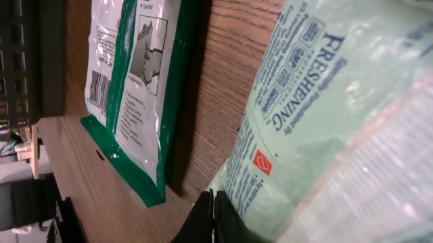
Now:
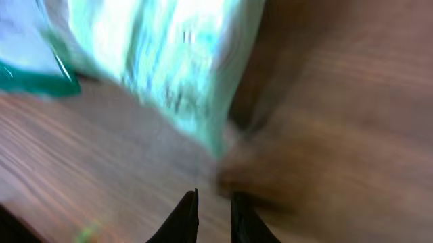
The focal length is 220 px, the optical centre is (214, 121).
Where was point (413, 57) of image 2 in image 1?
out of view
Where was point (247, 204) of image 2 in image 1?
on the gripper
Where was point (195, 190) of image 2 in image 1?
on the gripper
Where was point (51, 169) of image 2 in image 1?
[118, 212]
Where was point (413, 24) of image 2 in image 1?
out of view
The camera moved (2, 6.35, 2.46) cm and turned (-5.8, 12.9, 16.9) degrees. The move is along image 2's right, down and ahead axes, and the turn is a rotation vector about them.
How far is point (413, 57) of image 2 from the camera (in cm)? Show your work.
In image 1: out of view, so can't triangulate
Depth by eye ≈ 5.3 cm
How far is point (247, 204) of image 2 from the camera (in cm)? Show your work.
In image 1: it moves with the camera, so can't triangulate
Depth by eye ≈ 7.8 cm
